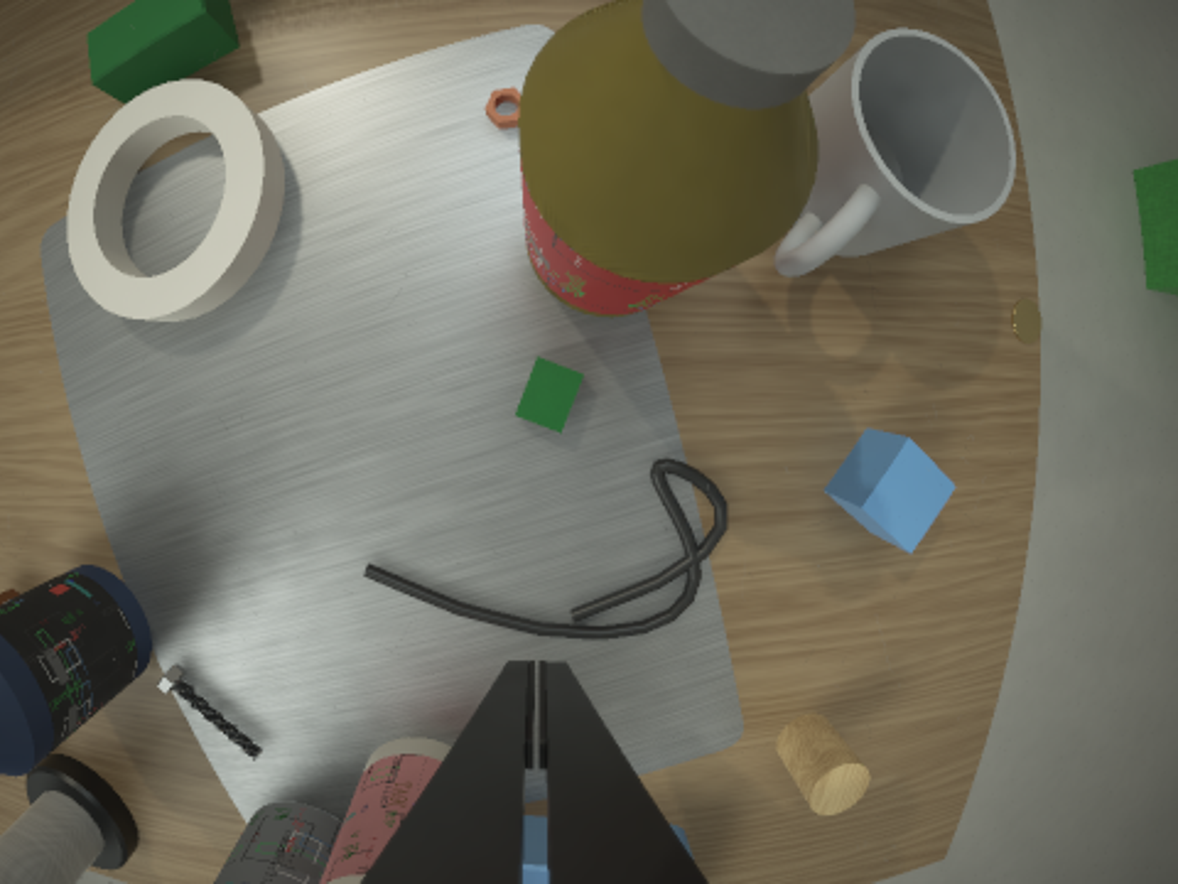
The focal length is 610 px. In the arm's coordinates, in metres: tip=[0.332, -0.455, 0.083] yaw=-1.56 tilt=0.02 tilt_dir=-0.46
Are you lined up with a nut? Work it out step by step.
Nut: pixel (496, 101)
Going straight down, the gripper lands at: (535, 546)
Gap right in the picture ≈ -0.021 m
Gap up in the picture ≈ 0.194 m
Picture right, in the arm's axes = (cos(yaw), sin(yaw)) = (cos(-1.56), sin(-1.56)) = (0.011, -1.000)
Picture up, in the arm's axes = (-sin(yaw), cos(yaw)) = (1.000, 0.011)
Move = gap right × picture right + gap up × picture up = -0.021 × (0.011, -1.000) + 0.194 × (1.000, 0.011) = (0.194, 0.023) m
New position = tip + move = (0.332, -0.455) + (0.194, 0.023) = (0.526, -0.432) m
Length of the move = √(0.194² + 0.023²) = 0.195 m
Lined up (within 0.02 m)? 0.195 ≥ 0.02, so no
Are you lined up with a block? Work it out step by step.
Block: pixel (548, 394)
Going straight down, the gripper lands at: (535, 546)
Gap right in the picture ≈ 0.004 m
Gap up in the picture ≈ 0.067 m
Picture right, in the arm's axes = (cos(yaw), sin(yaw)) = (cos(-1.56), sin(-1.56)) = (0.011, -1.000)
Picture up, in the arm's axes = (-sin(yaw), cos(yaw)) = (1.000, 0.011)
Move = gap right × picture right + gap up × picture up = 0.004 × (0.011, -1.000) + 0.067 × (1.000, 0.011) = (0.067, -0.003) m
New position = tip + move = (0.332, -0.455) + (0.067, -0.003) = (0.399, -0.458) m
Length of the move = √(0.067² + (-0.003)²) = 0.067 m
Lined up (within 0.02 m)? 0.067 ≥ 0.02, so no
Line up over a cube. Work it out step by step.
Cube: pixel (892, 487)
Going straight down, the gripper lands at: (535, 546)
Gap right in the picture ≈ 0.148 m
Gap up in the picture ≈ 0.034 m
Picture right, in the arm's axes = (cos(yaw), sin(yaw)) = (cos(-1.56), sin(-1.56)) = (0.011, -1.000)
Picture up, in the arm's axes = (-sin(yaw), cos(yaw)) = (1.000, 0.011)
Move = gap right × picture right + gap up × picture up = 0.148 × (0.011, -1.000) + 0.034 × (1.000, 0.011) = (0.036, -0.148) m
New position = tip + move = (0.332, -0.455) + (0.036, -0.148) = (0.368, -0.603) m
Length of the move = √(0.036² + (-0.148)²) = 0.152 m
Lined up already (within 0.02 m)? 0.152 ≥ 0.02, so no
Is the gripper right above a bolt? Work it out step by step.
Bolt: pixel (207, 708)
Going straight down, the gripper lands at: (535, 546)
Gap right in the picture ≈ -0.170 m
Gap up in the picture ≈ -0.095 m
Picture right, in the arm's axes = (cos(yaw), sin(yaw)) = (cos(-1.56), sin(-1.56)) = (0.011, -1.000)
Picture up, in the arm's axes = (-sin(yaw), cos(yaw)) = (1.000, 0.011)
Move = gap right × picture right + gap up × picture up = -0.170 × (0.011, -1.000) + (-0.095) × (1.000, 0.011) = (-0.097, 0.169) m
New position = tip + move = (0.332, -0.455) + (-0.097, 0.169) = (0.235, -0.286) m
Length of the move = √((-0.097)² + 0.169²) = 0.195 m
Lined up (within 0.02 m)? 0.195 ≥ 0.02, so no
